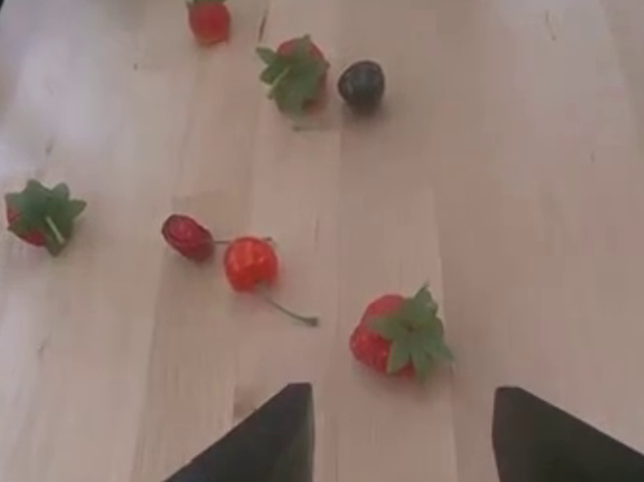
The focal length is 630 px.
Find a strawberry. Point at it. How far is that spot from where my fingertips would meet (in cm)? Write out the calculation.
Where the fingertips would meet: at (404, 432), depth ≈ 10.9 cm
Strawberry: at (398, 346), depth ≈ 23.8 cm
Ahead = object depth - fingertip depth = 23.8 - 10.9 = 12.9 cm
Right of the fingertips ≈ 1.0 cm
Down from the fingertips ≈ -1.1 cm
Total distance = √(ahead² + right² + down²) = √(12.9² + 1.0² + (-1.1)²) = 13.0 cm
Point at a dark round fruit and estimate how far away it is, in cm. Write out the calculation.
Location: (359, 85)
Edge pixels: (361, 62), (361, 110)
Span in pixels = 110 - 62 = 48 px
Actual span ≈ 2.3 cm
Depth = focal length × actual span / span in pixels = 630 × 2.3 / 48 = 30.2 cm
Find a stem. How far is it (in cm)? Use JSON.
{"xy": [303, 319], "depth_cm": 28.2}
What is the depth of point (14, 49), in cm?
45.2
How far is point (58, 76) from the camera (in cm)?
42.0
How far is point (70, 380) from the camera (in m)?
0.303
